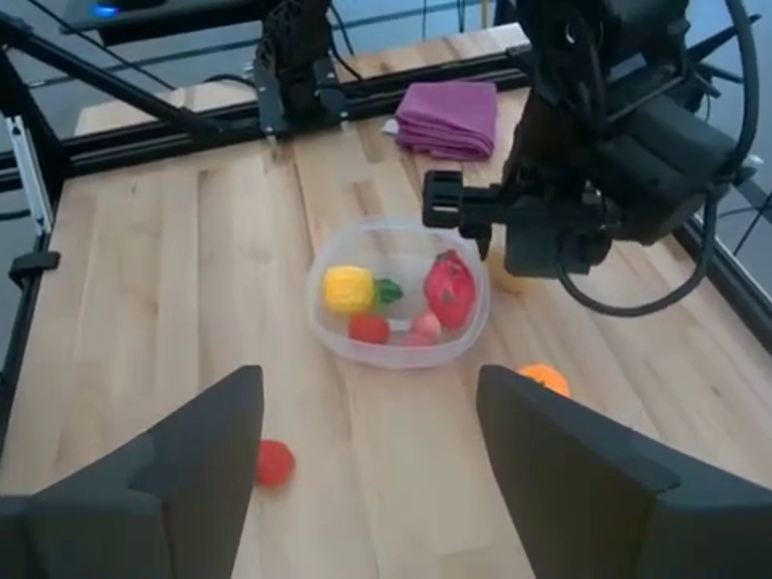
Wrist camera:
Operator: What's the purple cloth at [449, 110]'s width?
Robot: Around 127 mm.
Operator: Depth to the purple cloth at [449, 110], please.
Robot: Around 688 mm.
